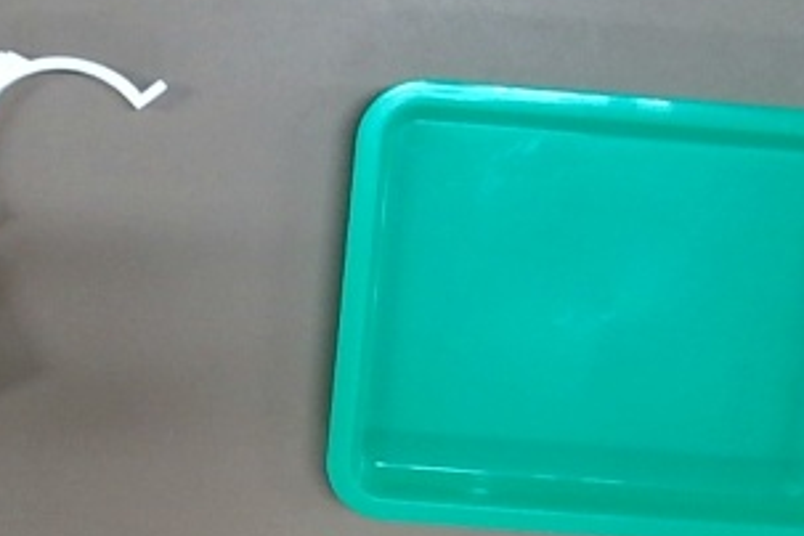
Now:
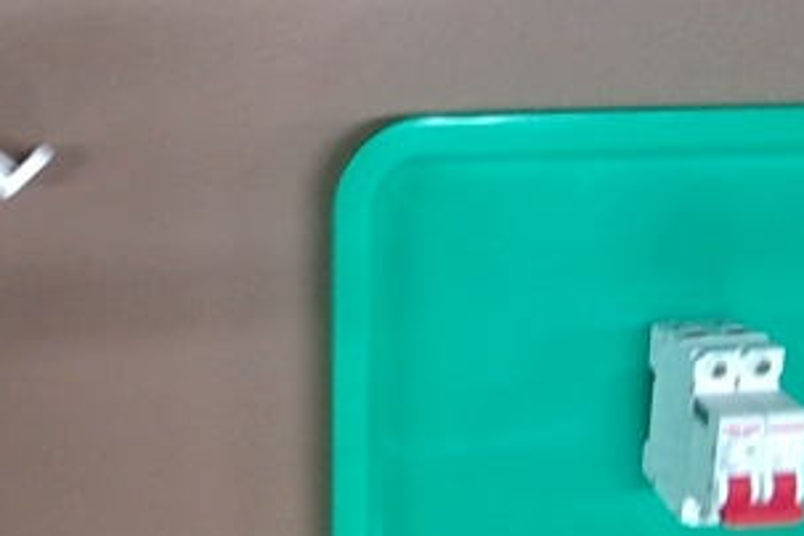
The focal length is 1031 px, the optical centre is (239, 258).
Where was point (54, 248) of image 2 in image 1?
[159, 155]
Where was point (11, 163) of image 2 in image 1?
[138, 90]
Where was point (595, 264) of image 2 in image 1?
[535, 207]
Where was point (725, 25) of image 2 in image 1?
[631, 47]
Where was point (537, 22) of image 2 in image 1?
[503, 32]
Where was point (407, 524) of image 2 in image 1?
[387, 394]
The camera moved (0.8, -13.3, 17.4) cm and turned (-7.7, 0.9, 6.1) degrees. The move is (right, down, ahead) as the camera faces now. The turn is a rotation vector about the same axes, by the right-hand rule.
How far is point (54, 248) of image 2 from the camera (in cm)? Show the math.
Same point in image 1: (159, 155)
Lens distortion: small
Corrected for the turn = (159, 155) rotated by (7.7, -0.9, -6.1) degrees = (122, 23)
Parallax in y = 23 - 248 = -225 px
Pixels from centre = 23 - 258 = -235 px
Depth = (focal length * move down - pixels from centre * move ahead) / parallax = (1031 * (-13.3) - (-235) * 17.4) / (-225) = (-13712.3 - (-4089)) / (-225) = -9623.3 / (-225) = 42.8 cm
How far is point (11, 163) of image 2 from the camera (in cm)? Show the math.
Same point in image 1: (138, 90)
Lens distortion: small
Corrected for the turn = (138, 90) rotated by (7.7, -0.9, -6.1) degrees = (93, -43)
Parallax in y = -43 - 163 = -206 px
Pixels from centre = -43 - 258 = -301 px
Depth = (focal length * move down - pixels from centre * move ahead) / parallax = (1031 * (-13.3) - (-301) * 17.4) / (-206) = (-13712.3 - (-5237.4)) / (-206) = -8474.9 / (-206) = 41.1 cm
